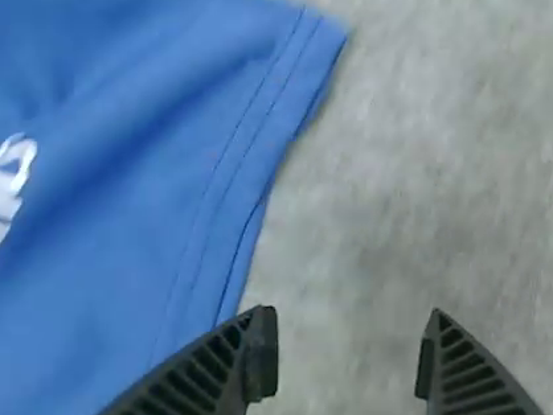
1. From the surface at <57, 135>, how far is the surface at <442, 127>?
14.0 cm
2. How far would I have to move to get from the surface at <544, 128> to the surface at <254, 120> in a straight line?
11.9 cm
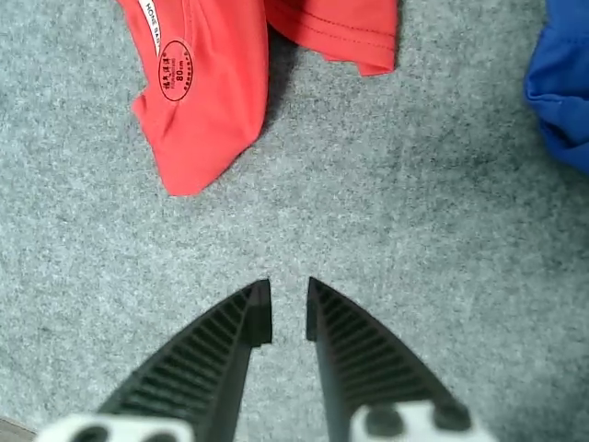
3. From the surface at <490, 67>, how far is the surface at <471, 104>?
2.0 cm
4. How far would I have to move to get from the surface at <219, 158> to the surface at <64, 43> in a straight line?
13.9 cm
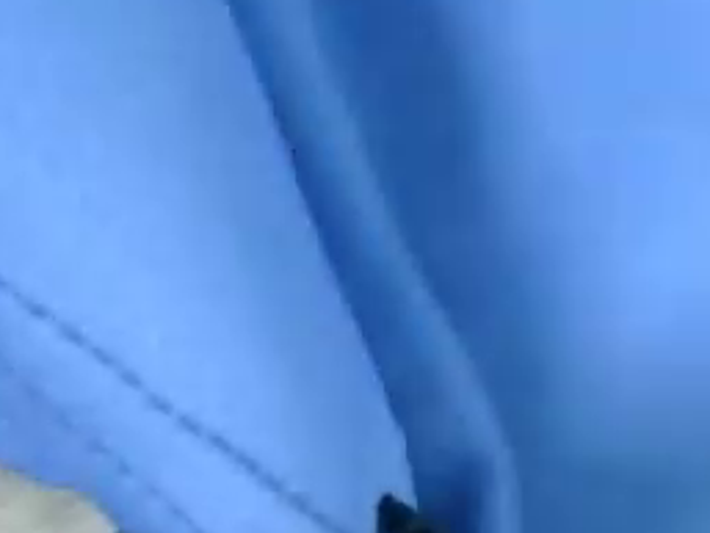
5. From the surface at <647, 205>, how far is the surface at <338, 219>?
3.3 cm
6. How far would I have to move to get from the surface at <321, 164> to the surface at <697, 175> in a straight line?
4.0 cm
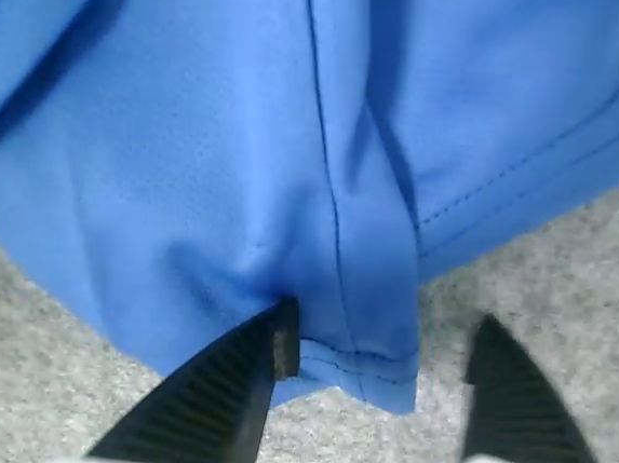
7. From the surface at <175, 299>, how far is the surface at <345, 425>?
6.3 cm
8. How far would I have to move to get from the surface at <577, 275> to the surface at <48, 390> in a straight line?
14.6 cm
